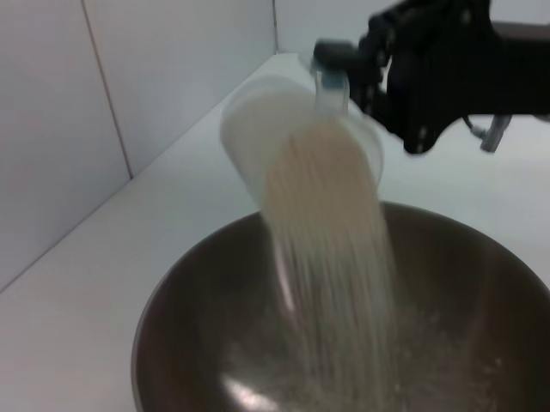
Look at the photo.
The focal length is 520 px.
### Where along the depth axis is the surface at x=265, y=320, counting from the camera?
36.3 cm

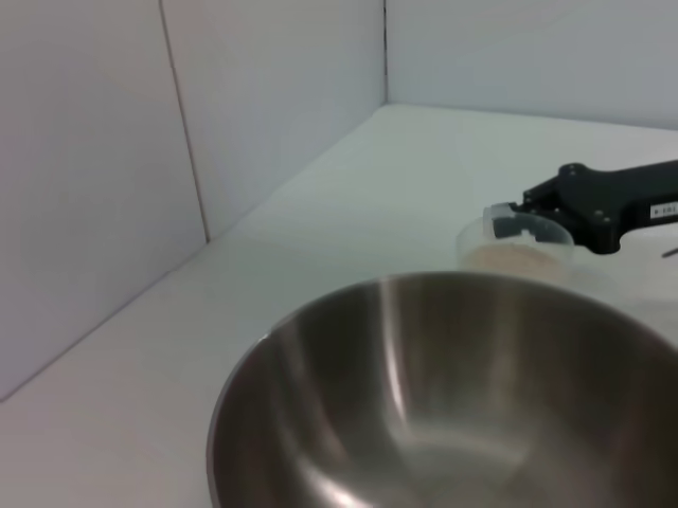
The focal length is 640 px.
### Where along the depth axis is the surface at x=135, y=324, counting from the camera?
49.7 cm

